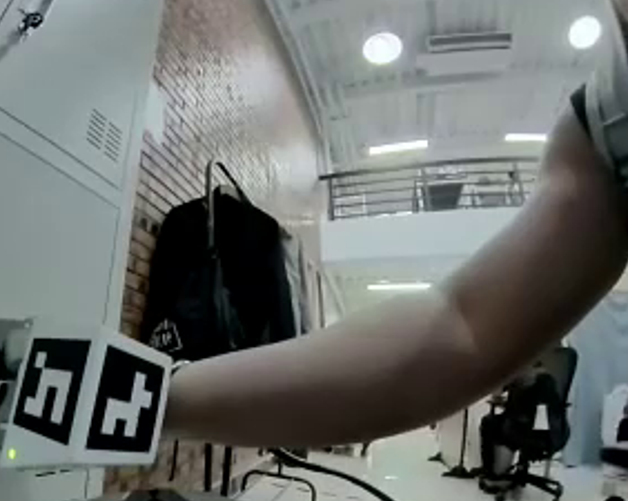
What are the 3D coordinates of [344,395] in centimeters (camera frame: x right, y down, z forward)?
(2.5, 9.8, 23.0)

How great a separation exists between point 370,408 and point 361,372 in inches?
1.06

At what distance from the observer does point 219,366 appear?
0.755 ft

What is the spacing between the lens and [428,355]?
0.24 m

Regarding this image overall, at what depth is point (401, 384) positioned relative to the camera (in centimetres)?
23.8

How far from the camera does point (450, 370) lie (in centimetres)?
24.7

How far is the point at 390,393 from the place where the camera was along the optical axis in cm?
23.5

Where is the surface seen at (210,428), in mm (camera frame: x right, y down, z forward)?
(-67, 127, 211)

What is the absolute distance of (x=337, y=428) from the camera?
0.23 m

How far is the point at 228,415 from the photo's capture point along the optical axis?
213mm

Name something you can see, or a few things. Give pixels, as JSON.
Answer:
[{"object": "closed door", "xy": [25, 226]}]

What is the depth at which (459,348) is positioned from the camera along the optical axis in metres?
0.25
